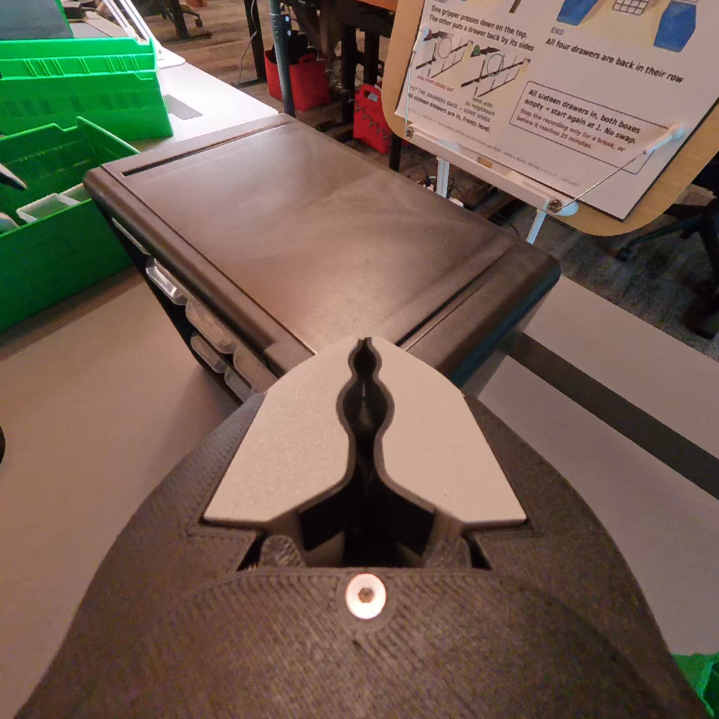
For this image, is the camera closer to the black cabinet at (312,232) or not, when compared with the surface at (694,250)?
Yes.
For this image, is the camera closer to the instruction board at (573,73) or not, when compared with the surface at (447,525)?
No.
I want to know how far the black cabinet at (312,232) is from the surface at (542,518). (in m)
0.174
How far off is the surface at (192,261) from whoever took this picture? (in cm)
17.4
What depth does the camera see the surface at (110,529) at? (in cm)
29.3
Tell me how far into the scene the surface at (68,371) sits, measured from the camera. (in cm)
38.1
